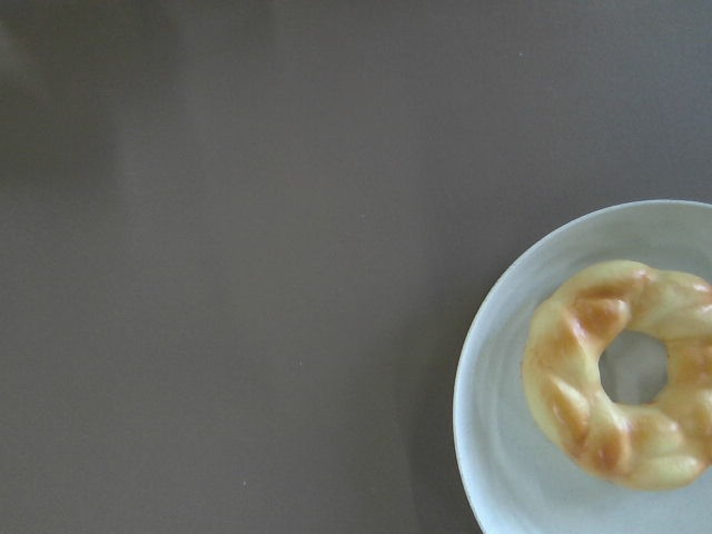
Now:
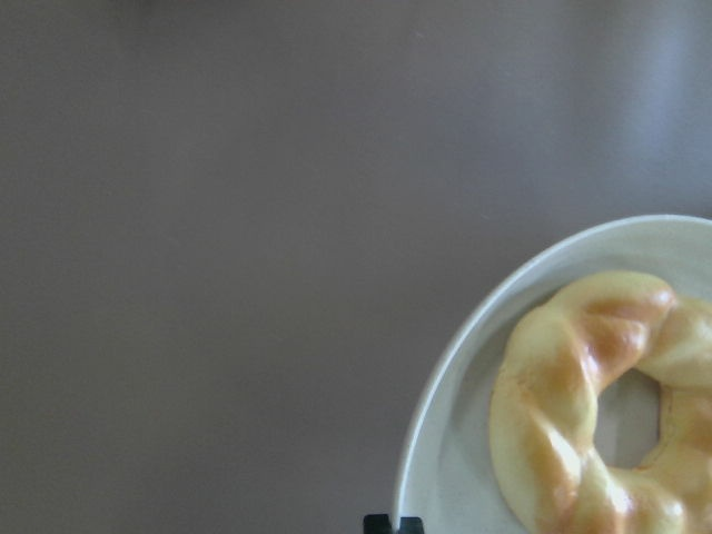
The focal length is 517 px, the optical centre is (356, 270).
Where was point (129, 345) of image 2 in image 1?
[634, 159]
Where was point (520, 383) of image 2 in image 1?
moved
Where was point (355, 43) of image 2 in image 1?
out of view
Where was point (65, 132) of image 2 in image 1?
[521, 21]
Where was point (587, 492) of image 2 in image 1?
moved
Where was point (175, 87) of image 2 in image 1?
out of view
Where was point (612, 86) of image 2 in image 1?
out of view
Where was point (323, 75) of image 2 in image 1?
out of view
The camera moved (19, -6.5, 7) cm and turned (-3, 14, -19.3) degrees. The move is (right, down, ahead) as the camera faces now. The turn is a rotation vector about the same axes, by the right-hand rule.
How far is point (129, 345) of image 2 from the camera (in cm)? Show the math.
In image 1: (634, 159)
Lens distortion: small
With the camera's turn undone = (634, 159) rotated by (3, -14, 19.3) degrees = (513, 213)
Disparity in x = 513 - 129 = 384 px
Pixels from centre = 513 - 356 = 157 px
Depth = (focal length * move right - pixels from centre * move ahead) / disparity = (517 * 19 - 157 * 7) / 384 = (9823 - 1099) / 384 = 8724 / 384 = 22.7 cm
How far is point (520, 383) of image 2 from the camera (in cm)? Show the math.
In image 1: it moved, so can't triangulate
Depth by eye: about 16.1 cm
